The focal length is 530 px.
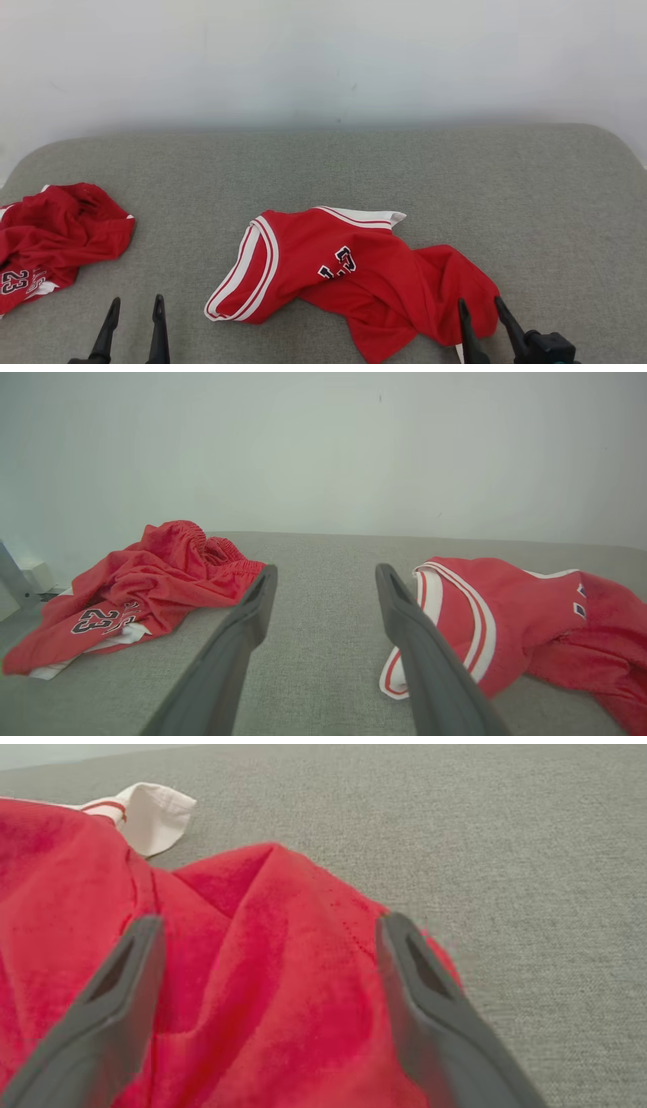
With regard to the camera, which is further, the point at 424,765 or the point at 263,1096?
the point at 424,765

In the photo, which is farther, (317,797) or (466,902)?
(317,797)

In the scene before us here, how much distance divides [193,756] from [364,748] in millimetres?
128

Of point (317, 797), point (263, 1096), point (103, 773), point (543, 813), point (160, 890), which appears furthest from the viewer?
point (103, 773)

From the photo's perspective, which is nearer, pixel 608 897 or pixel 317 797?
pixel 608 897

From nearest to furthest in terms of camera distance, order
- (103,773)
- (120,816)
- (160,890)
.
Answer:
(160,890) → (120,816) → (103,773)

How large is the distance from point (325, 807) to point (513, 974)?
14.6cm

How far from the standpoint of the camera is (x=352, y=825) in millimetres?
272

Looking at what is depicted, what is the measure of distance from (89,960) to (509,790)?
0.228 m

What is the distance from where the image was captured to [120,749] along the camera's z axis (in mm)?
590

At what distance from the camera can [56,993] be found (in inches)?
6.51

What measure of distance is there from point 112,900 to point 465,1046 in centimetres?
15.0

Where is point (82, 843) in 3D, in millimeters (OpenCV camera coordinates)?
(-95, -32, 199)

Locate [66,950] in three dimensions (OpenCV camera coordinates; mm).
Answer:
(-89, 8, 177)

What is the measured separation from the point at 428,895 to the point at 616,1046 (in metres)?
0.090

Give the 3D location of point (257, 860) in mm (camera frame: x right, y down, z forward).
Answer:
(-25, -25, 196)

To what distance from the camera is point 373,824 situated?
0.272 m

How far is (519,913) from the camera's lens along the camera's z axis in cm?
21.3

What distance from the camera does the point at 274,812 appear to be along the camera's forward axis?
29.2 centimetres

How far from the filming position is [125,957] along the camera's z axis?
98 mm

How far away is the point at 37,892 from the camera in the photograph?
0.189m

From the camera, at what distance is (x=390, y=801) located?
0.946 ft

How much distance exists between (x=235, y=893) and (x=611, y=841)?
0.172 metres
